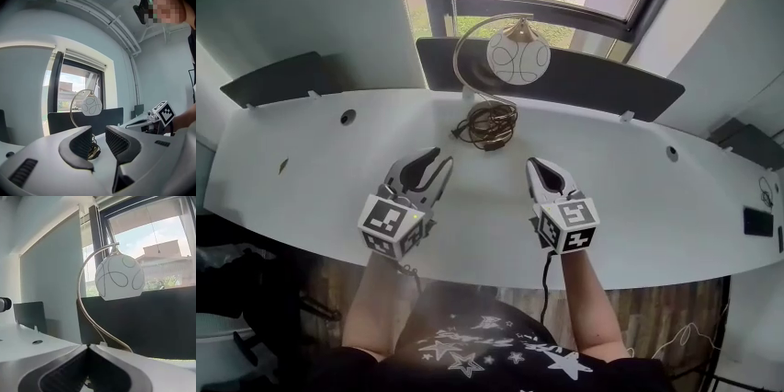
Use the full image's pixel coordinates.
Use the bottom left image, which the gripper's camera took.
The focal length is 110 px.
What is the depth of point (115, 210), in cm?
72.8
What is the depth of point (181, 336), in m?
0.266
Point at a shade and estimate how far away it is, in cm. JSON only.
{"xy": [118, 278], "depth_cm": 23.3}
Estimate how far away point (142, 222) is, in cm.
69.6
